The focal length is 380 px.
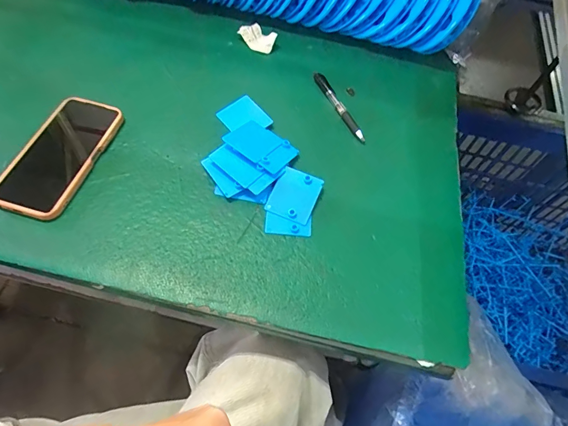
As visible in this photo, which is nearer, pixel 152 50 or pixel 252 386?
pixel 252 386

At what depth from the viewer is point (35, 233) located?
0.39 metres

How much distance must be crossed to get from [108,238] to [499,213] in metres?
1.01

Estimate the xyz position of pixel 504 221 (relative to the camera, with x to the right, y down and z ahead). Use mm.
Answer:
(604, 22, 1029)

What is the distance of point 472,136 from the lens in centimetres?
94.1

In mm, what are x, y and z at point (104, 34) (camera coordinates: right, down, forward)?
(-253, -251, 528)

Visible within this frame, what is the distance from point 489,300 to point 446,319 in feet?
2.08

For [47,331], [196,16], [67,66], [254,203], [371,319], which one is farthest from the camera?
[47,331]

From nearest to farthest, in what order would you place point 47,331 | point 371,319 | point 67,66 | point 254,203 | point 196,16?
point 371,319, point 254,203, point 67,66, point 196,16, point 47,331

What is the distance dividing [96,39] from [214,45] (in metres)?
0.16

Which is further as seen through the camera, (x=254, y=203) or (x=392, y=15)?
(x=392, y=15)

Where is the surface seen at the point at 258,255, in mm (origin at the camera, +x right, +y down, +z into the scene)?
(-28, 46, 410)

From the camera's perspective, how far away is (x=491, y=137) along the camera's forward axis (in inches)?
36.56

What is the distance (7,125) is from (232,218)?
291mm

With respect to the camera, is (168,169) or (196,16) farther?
(196,16)

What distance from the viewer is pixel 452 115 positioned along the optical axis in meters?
0.53

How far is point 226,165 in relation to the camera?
0.45 meters

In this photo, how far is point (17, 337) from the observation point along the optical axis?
3.366ft

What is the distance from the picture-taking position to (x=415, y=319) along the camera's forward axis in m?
0.39

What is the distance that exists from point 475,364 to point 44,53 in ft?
2.29

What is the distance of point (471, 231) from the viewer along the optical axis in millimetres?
1017

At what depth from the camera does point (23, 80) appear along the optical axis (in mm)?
490

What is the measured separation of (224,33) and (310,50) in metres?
0.14
